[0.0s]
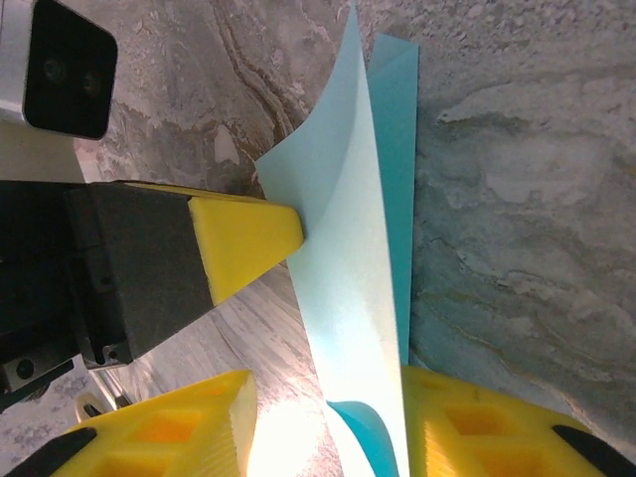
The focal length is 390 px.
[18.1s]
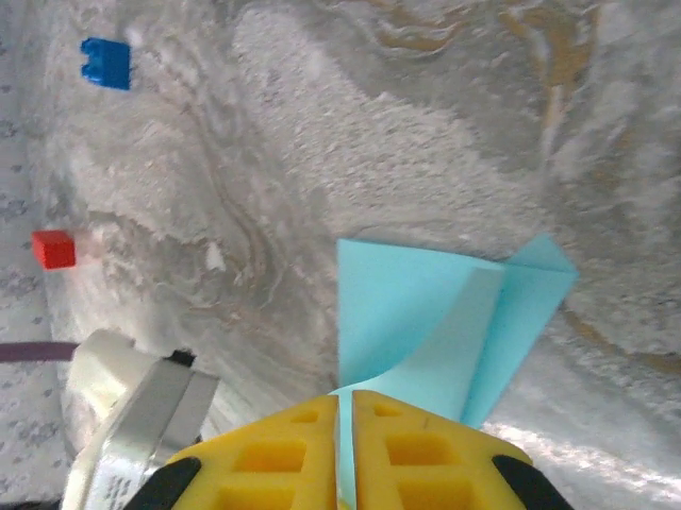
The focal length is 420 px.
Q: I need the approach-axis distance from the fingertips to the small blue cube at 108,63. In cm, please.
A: 25.3cm
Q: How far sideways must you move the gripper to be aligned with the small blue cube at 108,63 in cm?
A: left: 16.6cm
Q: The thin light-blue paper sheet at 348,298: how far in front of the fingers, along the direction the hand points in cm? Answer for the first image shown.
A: 4.5cm
